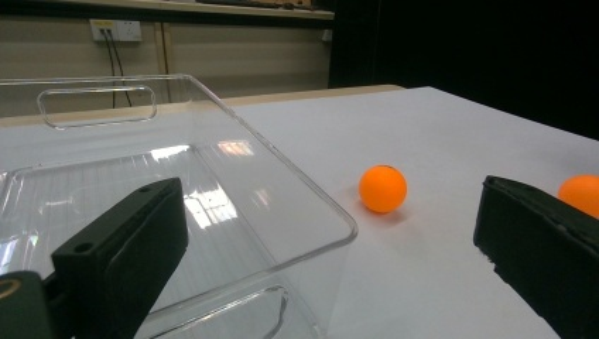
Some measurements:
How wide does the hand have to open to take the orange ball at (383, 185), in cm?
around 3.8 cm
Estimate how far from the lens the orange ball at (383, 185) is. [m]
around 0.247 m
